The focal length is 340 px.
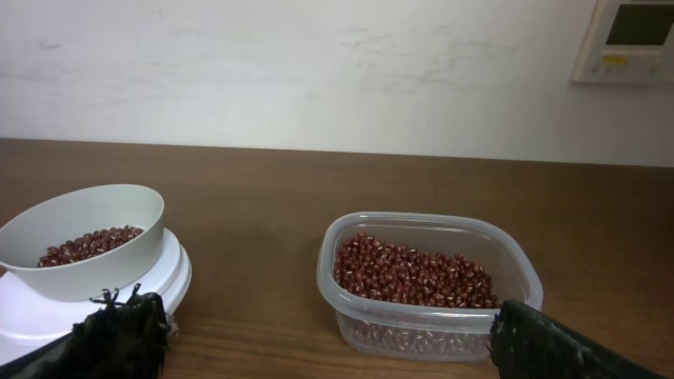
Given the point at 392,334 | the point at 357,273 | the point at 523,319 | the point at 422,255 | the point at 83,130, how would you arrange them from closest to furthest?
the point at 523,319 < the point at 392,334 < the point at 357,273 < the point at 422,255 < the point at 83,130

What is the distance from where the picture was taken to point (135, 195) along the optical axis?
0.331 metres

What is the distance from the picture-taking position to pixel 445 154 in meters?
0.618

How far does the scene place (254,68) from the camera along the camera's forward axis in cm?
57.3

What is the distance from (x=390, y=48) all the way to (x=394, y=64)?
2.5 cm

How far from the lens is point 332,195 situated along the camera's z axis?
1.620 ft

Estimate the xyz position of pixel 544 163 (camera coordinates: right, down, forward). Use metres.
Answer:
(0.371, -0.045, 0.598)

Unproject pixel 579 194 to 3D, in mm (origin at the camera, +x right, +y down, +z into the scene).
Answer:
(367, 8, 506)

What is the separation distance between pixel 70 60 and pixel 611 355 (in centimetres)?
77.8

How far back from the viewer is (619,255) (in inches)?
15.19

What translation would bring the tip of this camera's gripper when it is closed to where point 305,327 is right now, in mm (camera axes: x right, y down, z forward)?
(-24, 86, 201)

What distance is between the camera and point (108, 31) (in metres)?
0.562

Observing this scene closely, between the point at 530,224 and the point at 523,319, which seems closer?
the point at 523,319

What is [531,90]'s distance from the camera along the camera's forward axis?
1.816 feet

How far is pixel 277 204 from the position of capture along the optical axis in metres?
0.472

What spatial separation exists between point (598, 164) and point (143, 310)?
736 millimetres

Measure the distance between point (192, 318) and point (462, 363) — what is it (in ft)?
0.758

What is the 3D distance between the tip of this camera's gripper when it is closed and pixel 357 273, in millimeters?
189

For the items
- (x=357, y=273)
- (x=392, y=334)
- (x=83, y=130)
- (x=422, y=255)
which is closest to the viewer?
(x=392, y=334)

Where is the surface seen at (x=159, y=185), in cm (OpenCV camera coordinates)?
(-26.3, -0.5, 51.2)

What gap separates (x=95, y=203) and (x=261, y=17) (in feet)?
1.216

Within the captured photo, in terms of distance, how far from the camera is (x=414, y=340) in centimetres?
24.7

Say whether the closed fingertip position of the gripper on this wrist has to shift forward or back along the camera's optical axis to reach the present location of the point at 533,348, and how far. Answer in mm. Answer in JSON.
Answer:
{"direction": "back", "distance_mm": 18}

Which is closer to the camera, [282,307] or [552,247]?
[282,307]

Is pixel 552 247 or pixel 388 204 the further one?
pixel 388 204

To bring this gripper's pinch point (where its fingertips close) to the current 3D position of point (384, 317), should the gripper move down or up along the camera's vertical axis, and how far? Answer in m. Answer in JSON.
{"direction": "down", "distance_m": 0.049}

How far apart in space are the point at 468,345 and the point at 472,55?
17.80 inches
